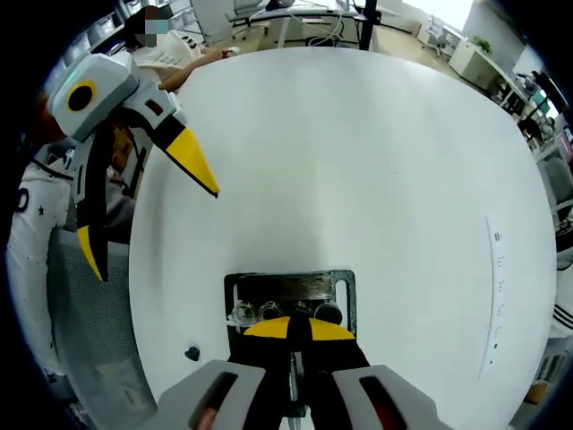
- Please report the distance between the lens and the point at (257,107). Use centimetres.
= 25.5
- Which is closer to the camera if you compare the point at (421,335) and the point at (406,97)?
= point at (421,335)
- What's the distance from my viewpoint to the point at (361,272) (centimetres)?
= 19.1
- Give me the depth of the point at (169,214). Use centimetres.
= 22.1
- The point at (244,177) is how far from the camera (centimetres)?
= 22.5
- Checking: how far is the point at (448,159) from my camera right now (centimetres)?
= 21.8
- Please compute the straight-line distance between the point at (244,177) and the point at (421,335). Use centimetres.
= 29.8
